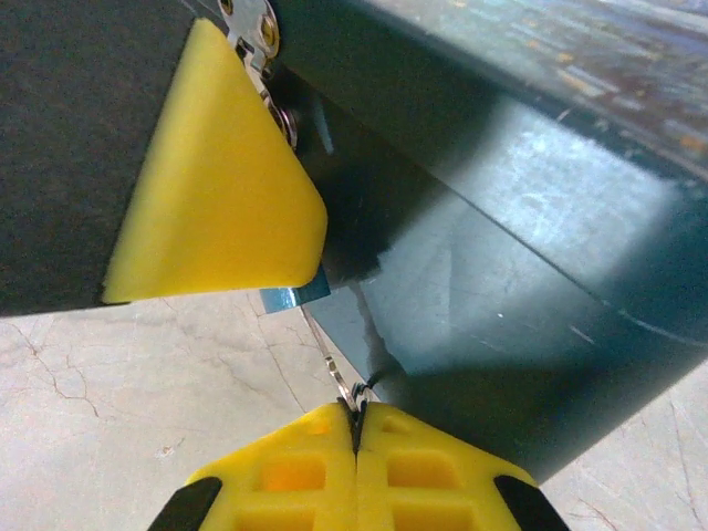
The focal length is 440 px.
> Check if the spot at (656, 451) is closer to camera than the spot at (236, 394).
yes
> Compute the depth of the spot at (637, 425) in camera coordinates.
The depth is 0.130 meters.
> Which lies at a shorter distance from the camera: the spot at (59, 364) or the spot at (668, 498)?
The spot at (668, 498) sits closer.
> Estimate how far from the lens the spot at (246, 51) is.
0.092 meters.
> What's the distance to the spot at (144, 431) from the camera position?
Its depth is about 0.166 meters.
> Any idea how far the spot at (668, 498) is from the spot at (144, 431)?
Close to 0.174 meters.
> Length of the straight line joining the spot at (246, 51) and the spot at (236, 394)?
I get 0.121 meters.
